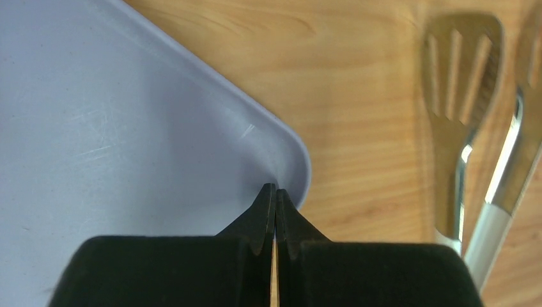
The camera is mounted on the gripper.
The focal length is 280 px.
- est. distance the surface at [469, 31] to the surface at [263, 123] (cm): 12.7
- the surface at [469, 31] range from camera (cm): 15.1
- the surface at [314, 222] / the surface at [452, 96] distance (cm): 11.3
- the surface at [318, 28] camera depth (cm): 12.3
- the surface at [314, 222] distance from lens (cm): 16.8
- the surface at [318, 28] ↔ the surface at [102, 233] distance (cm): 13.6
